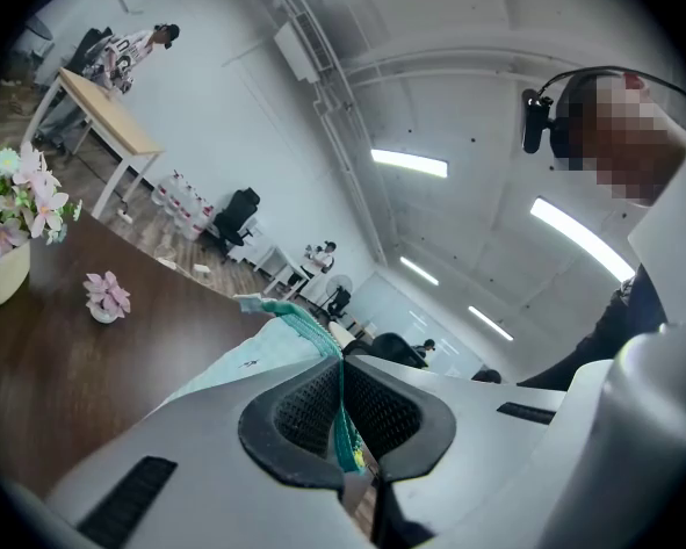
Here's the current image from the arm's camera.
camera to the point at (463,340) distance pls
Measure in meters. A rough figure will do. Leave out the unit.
4.2
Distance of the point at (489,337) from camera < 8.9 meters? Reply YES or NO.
YES
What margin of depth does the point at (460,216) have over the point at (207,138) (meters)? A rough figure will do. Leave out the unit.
1.3
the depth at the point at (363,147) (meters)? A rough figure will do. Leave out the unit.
3.2
